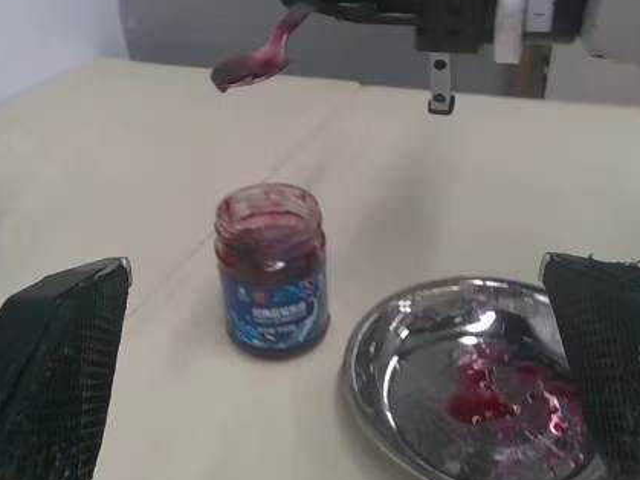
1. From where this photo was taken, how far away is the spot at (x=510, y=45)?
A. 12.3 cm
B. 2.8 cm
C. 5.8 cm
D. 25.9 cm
D. 25.9 cm
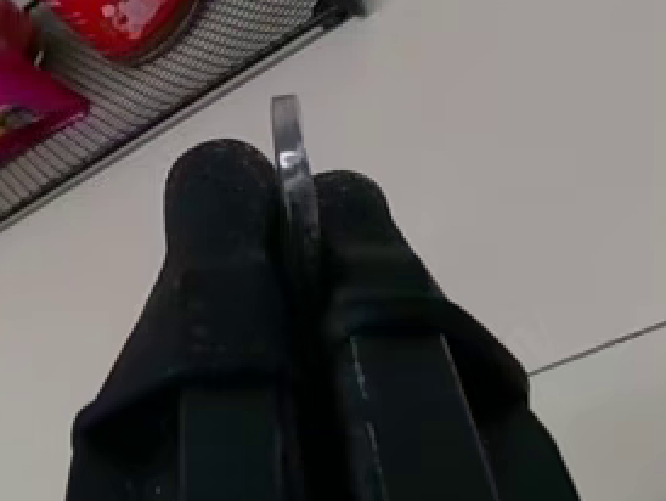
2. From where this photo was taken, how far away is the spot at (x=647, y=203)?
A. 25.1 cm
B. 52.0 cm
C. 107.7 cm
A. 25.1 cm
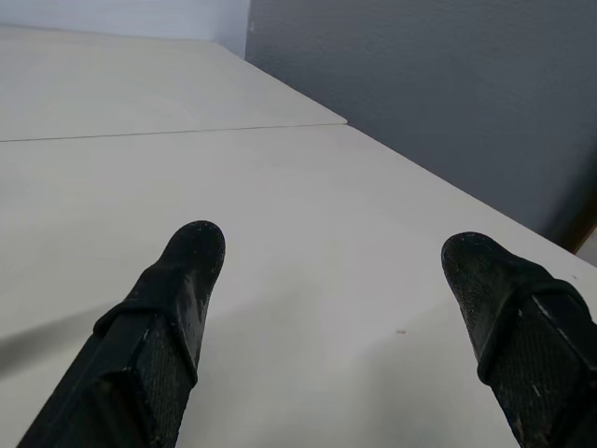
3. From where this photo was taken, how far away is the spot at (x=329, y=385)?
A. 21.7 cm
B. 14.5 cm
B. 14.5 cm
